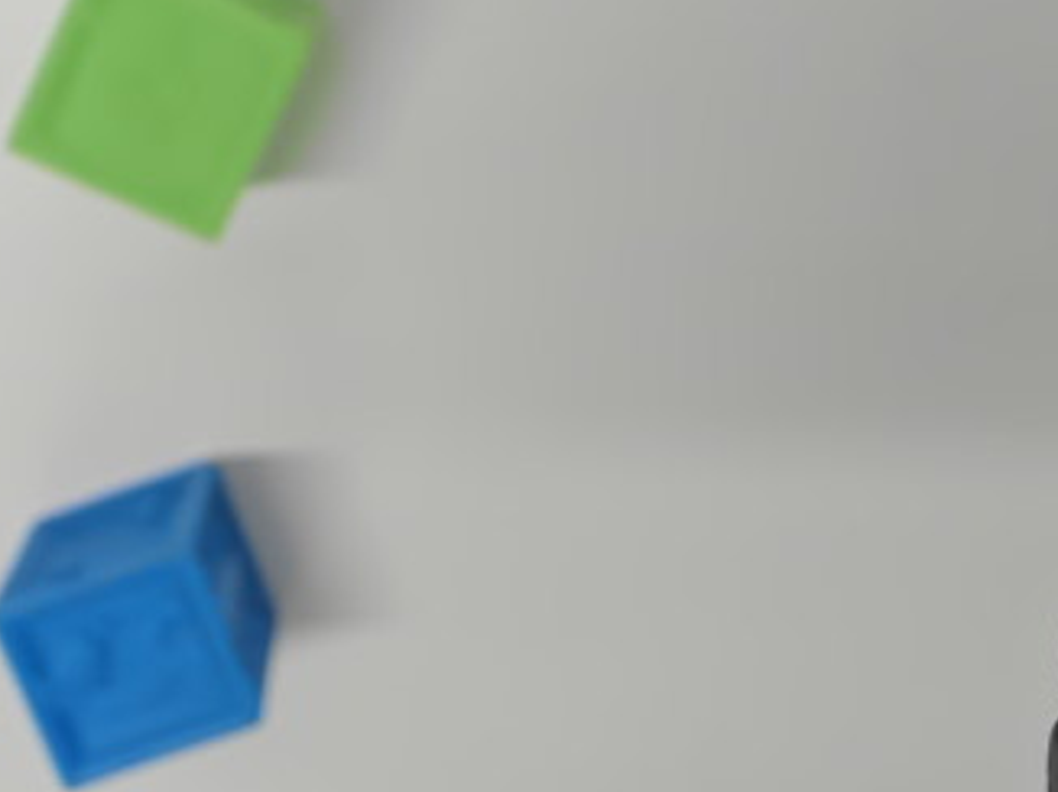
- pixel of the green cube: (167, 76)
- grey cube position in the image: not found
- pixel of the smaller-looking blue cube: (134, 624)
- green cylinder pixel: not in view
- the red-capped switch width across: not visible
